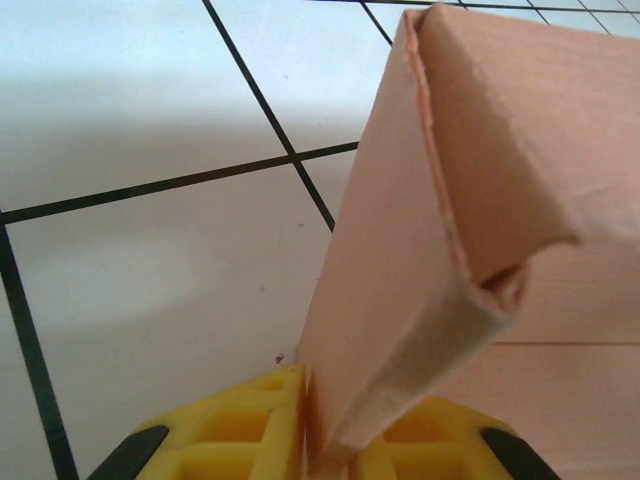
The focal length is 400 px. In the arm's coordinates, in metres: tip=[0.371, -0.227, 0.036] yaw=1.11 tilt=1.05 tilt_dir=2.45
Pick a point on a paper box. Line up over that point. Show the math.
Paper box: at (500, 150)
Where the gripper would land: (288, 404)
Gap right in the image ≈ -0.009 m, ignoring height (the point only appears right of the landing spot because of the viewpoint)
Gap up in the image ≈ 0.009 m
Image right, in the arm's axes = (cos(yaw), sin(yaw)) = (cos(1.11), sin(1.11)) = (0.445, 0.896)
Image up, in the arm's axes = (-sin(yaw), cos(yaw)) = (-0.896, 0.445)
Move = gap right × image right + gap up × image up = -0.009 × (0.445, 0.896) + 0.009 × (-0.896, 0.445) = (-0.012, -0.004) m
New position = tip + move = (0.371, -0.227) + (-0.012, -0.004) = (0.359, -0.231) m
Length of the move = √((-0.012)² + (-0.004)²) = 0.013 m
Lined up before the move (within 0.02 m)? 0.013 < 0.02, so yes
